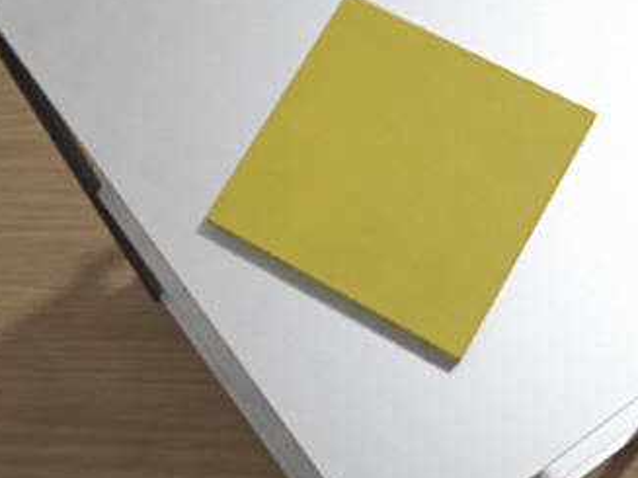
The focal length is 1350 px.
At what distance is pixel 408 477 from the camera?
394 millimetres

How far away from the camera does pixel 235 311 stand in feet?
1.35

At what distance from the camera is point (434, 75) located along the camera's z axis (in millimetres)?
423

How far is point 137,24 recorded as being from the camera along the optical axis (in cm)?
44.1

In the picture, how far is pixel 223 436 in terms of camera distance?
0.79 metres

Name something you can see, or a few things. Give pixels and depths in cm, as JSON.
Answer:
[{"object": "tile", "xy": [402, 174], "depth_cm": 41.4}]

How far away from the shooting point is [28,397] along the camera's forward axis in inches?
31.68
